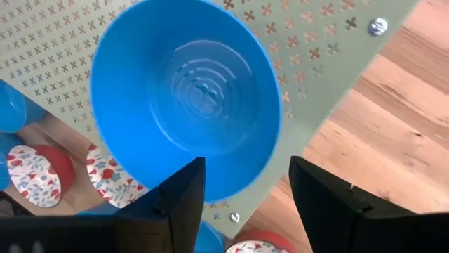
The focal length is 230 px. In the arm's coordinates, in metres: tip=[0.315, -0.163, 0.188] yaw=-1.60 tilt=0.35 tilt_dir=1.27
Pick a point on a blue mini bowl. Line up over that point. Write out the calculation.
Blue mini bowl: at (186, 98)
Where the gripper would land: (261, 149)
Error right in the image ≈ -0.065 m
Error up in the image ≈ 0.021 m
Image right, in the arm's axes = (cos(yaw), sin(yaw)) = (cos(-1.60), sin(-1.60)) = (-0.029, -1.000)
Image up, in the arm's axes = (-sin(yaw), cos(yaw)) = (1.000, -0.029)
Move = error right * image right + error up * image up = -0.065 * (-0.029, -1.000) + 0.021 * (1.000, -0.029) = (0.023, 0.064) m
Target = tip + move = (0.315, -0.163) + (0.023, 0.064) = (0.338, -0.099) m
Distance to move = sqrt(0.023^2 + 0.064^2) = 0.068 m
Lined up before the move (within 0.02 m)? 0.068 >= 0.02, so no
